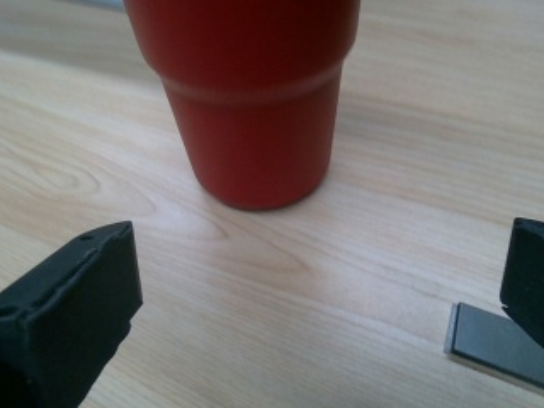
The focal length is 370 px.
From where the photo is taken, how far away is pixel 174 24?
0.114 m

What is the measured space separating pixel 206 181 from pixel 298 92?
0.227ft

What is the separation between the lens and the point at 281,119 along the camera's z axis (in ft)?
0.466

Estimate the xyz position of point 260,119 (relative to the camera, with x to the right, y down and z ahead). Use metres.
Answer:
(-0.004, -0.032, 0.140)

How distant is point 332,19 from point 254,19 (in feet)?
0.090

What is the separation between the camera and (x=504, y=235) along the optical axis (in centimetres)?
17.0

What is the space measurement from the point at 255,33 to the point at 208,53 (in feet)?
0.056

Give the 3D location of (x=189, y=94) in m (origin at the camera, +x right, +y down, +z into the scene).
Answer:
(-0.030, -0.040, 0.136)

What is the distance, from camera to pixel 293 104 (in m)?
0.138

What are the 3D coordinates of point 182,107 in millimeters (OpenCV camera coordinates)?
(-35, -38, 147)

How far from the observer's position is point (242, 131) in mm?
145

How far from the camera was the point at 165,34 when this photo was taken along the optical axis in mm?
119

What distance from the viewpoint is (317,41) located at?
0.396ft

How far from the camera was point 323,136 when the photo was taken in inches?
6.55

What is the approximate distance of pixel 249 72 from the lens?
122 mm
